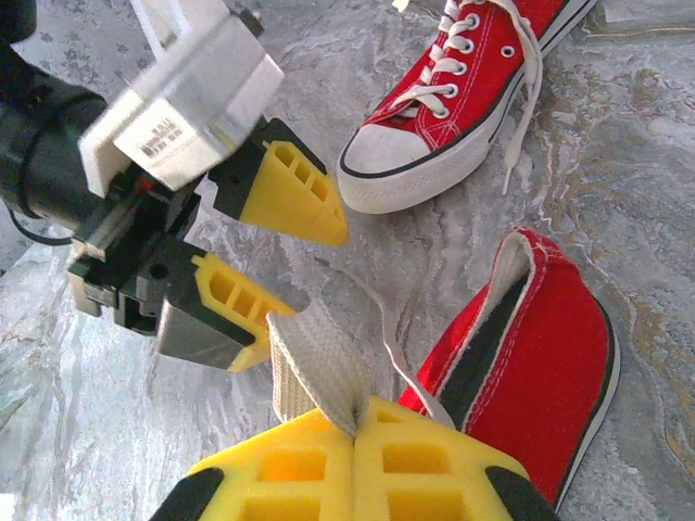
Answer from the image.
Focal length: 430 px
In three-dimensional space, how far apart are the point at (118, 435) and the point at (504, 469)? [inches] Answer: 13.1 inches
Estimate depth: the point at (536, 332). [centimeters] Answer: 15.4 centimeters
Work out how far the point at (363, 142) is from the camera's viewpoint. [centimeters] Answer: 27.0 centimeters
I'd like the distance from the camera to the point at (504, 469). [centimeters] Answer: 6.3 centimeters
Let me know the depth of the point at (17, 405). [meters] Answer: 0.403 meters
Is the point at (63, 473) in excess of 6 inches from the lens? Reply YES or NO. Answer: YES
